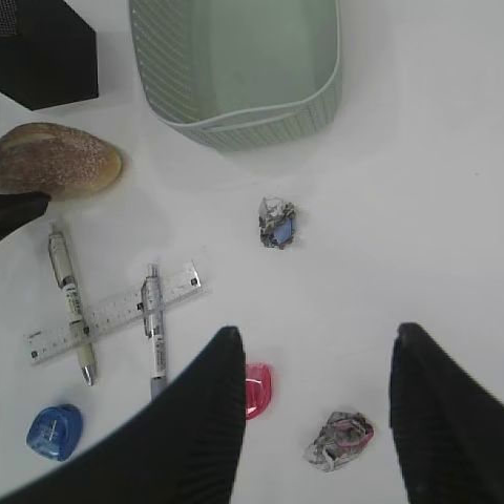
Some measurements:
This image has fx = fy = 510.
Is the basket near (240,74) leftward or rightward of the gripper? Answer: left
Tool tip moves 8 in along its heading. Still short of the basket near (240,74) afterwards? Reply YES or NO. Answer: YES
